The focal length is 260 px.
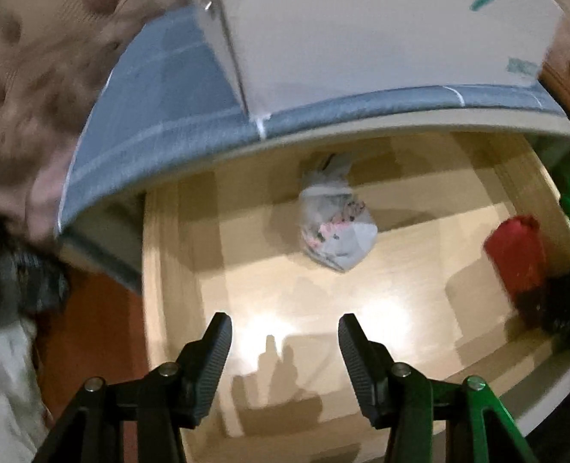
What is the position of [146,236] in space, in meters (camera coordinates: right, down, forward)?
(-0.107, 0.002, 0.184)

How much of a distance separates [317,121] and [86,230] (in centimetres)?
16.4

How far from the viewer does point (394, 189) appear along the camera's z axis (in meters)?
0.275

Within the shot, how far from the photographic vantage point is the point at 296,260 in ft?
0.814

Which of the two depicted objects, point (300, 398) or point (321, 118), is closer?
point (321, 118)

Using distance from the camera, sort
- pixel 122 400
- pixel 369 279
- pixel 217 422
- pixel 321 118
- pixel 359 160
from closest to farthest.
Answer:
pixel 122 400, pixel 321 118, pixel 217 422, pixel 369 279, pixel 359 160

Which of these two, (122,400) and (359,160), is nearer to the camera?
(122,400)

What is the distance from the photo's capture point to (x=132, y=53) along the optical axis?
211 mm

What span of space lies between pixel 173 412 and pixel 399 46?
193mm

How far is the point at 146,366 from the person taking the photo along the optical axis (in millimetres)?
517

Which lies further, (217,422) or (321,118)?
(217,422)

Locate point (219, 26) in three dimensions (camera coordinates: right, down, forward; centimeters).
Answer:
(-2.8, -8.9, 8.5)

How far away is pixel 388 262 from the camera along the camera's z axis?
9.47 inches

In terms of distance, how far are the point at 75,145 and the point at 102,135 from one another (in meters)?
0.436

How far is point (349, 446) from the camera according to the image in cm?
11.7

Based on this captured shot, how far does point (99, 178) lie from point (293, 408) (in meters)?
0.225

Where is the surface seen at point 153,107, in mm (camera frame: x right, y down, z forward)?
(-87, -84, 146)

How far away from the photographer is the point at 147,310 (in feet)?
0.518

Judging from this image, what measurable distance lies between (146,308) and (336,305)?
6.25 inches

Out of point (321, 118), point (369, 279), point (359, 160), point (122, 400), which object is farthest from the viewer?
point (359, 160)

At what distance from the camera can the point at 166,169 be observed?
12.1cm

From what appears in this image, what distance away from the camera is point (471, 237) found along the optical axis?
24.4cm

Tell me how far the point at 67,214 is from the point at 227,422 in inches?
8.17
